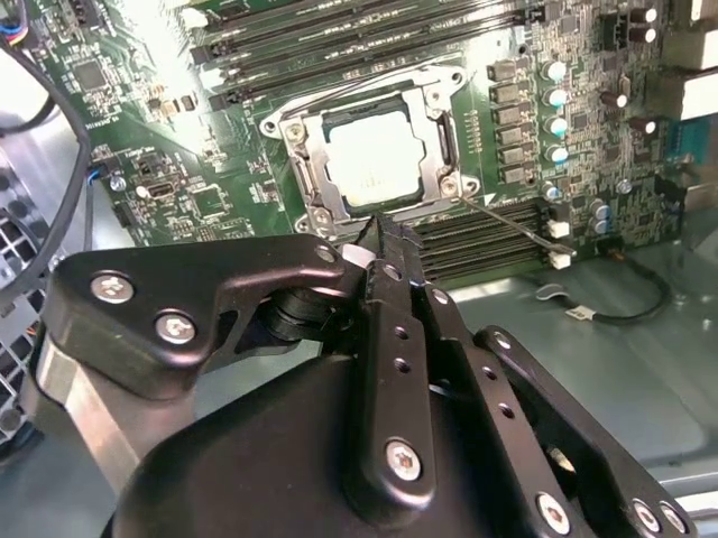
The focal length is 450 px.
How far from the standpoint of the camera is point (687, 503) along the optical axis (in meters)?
0.138

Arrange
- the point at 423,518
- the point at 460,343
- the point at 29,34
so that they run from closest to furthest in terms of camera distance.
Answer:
the point at 423,518 < the point at 460,343 < the point at 29,34

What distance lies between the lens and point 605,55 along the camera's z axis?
0.684 ft

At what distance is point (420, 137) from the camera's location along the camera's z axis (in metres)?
0.218

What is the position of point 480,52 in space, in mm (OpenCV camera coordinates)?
(58, -101, 207)

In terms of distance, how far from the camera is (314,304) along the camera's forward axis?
0.107 m

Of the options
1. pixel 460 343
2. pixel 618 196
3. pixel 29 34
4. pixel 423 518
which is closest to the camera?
pixel 423 518

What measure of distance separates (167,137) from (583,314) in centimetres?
23.1

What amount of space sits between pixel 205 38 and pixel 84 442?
183 mm

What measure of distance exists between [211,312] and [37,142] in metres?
0.228

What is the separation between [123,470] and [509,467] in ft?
0.188

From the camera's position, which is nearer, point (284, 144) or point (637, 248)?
point (284, 144)

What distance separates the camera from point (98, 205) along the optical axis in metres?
0.254

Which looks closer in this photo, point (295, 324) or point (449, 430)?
point (449, 430)

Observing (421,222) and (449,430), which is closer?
(449,430)

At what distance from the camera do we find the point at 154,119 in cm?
21.9

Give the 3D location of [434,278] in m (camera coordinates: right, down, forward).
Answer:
(0.046, 0.007, 0.264)

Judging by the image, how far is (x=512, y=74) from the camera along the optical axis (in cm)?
20.9

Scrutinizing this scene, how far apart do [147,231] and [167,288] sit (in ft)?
0.639

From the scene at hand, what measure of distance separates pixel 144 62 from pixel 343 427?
8.11 inches

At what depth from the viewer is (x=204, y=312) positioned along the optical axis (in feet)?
0.245

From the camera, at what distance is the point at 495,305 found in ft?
0.845

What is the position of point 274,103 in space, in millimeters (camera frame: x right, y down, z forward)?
(-40, -80, 216)
